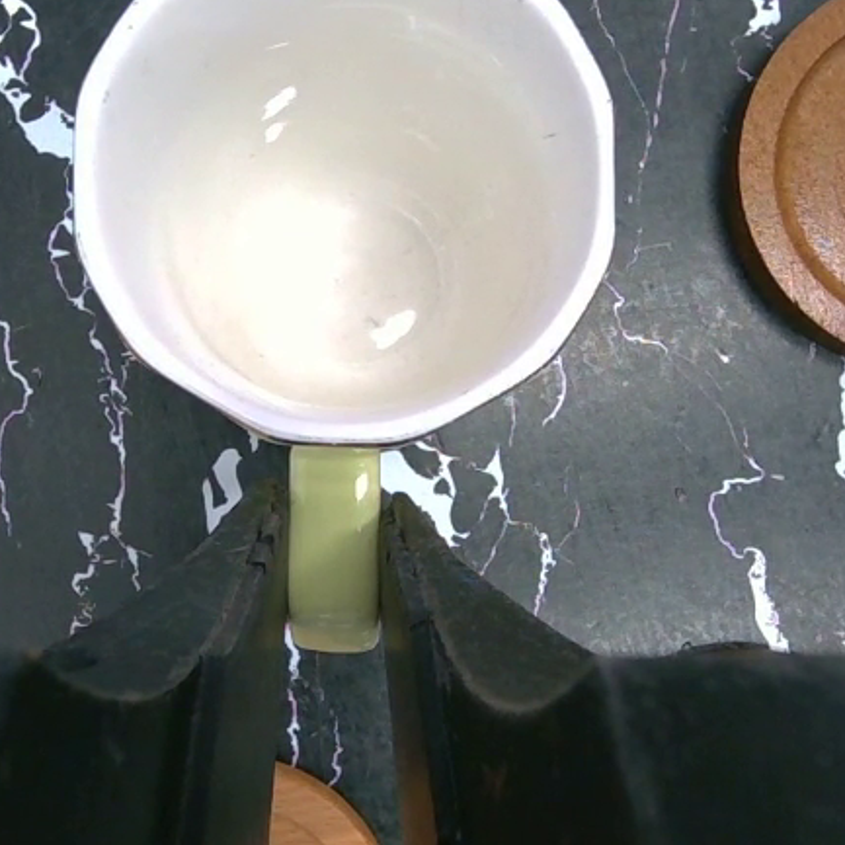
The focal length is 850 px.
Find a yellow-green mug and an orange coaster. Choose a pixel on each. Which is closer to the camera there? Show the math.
Yellow-green mug: pixel (346, 118), depth ≈ 15.2 cm
Orange coaster: pixel (317, 830), depth ≈ 22.9 cm
Comparison: 15.2 < 22.9
Answer: yellow-green mug
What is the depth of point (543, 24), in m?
0.12
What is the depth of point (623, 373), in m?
0.24
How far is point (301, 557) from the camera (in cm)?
13.2
